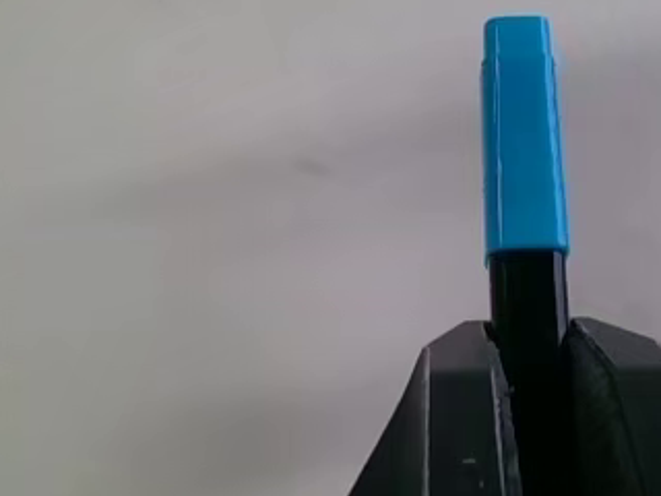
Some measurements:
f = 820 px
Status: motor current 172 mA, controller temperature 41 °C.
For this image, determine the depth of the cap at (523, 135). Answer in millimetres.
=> Around 100 mm.
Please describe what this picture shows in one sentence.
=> A dark gripper holds a black marker with a blue cap in front of a plain, pale grey surface.
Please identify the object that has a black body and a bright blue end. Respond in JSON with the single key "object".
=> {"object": "marker"}
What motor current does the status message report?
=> 172 mA
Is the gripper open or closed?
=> Closed around an object.
